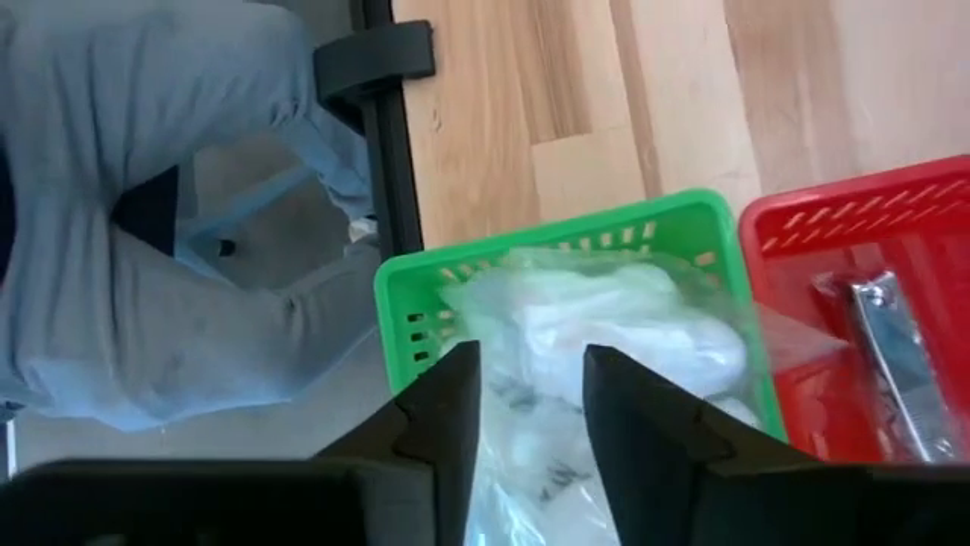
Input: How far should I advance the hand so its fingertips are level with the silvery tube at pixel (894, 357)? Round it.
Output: Looks like 5 cm.
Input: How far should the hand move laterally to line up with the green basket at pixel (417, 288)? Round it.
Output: Something like 3 cm left.
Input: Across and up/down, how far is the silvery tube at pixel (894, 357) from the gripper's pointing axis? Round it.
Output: You'd move 13 cm right and 3 cm down.
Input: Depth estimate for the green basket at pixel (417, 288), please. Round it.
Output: About 17 cm from the camera.
